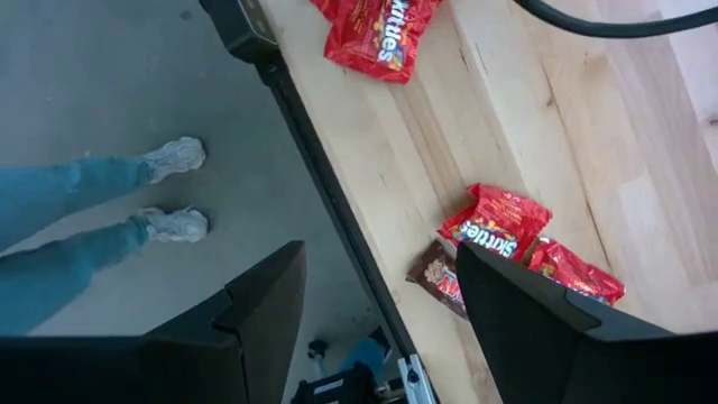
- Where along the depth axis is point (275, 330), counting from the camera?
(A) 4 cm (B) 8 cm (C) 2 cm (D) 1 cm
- (B) 8 cm
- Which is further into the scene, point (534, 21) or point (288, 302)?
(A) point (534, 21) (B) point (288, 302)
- (A) point (534, 21)
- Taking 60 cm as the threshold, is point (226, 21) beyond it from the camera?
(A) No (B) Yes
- (A) No
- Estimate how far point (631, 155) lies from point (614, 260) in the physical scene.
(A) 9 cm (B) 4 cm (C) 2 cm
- (A) 9 cm
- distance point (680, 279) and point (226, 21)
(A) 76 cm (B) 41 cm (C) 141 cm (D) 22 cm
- (B) 41 cm
